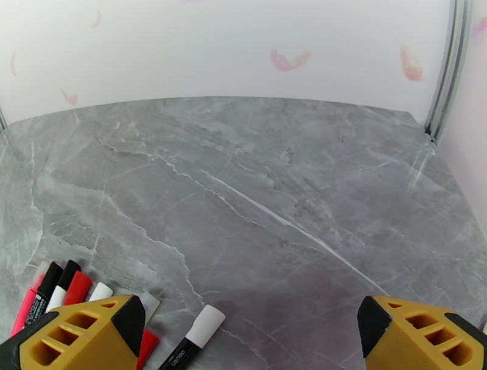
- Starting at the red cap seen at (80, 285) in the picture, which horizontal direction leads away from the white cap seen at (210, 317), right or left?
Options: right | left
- left
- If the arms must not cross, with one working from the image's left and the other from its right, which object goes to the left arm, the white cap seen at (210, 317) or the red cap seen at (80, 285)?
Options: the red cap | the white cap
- the red cap
